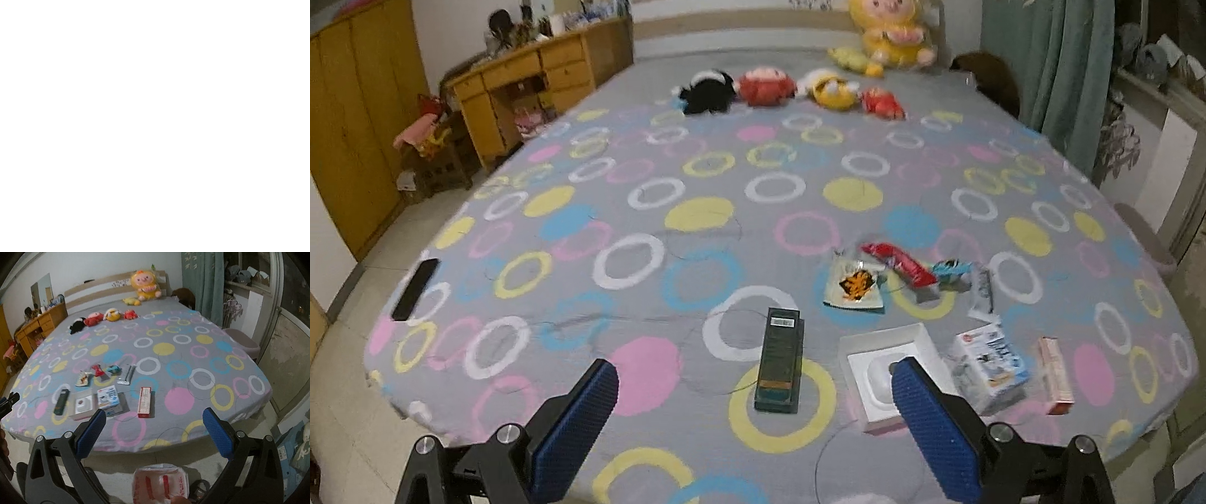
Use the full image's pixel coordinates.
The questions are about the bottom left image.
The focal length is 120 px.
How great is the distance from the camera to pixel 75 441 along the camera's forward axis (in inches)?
2.47

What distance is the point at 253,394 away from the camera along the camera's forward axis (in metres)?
0.354

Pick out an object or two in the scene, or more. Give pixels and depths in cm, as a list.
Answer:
- dark green box (61, 401): 34.7 cm
- slim red-and-white box (145, 402): 34.2 cm
- blue-and-white carton (107, 397): 33.4 cm
- white open box (83, 405): 33.3 cm

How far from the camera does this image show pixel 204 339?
0.626 meters

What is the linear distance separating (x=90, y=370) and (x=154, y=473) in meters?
0.618

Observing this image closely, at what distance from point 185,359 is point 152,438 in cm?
35.5

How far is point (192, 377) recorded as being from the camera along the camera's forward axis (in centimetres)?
43.7

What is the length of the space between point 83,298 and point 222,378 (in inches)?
86.94

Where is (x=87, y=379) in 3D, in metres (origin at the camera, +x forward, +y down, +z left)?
(0.427, 0.012, 0.273)

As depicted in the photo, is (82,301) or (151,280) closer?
(151,280)

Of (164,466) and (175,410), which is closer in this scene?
(175,410)

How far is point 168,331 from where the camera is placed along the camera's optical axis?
709 millimetres

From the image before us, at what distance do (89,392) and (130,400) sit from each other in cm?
15.1

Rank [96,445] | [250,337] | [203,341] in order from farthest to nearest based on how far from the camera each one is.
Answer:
[250,337] → [203,341] → [96,445]

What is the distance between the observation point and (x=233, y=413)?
0.322m

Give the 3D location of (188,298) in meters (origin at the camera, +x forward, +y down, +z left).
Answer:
(1.366, -1.097, -0.467)

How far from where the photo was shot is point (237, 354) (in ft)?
1.715

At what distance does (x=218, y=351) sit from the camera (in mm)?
545
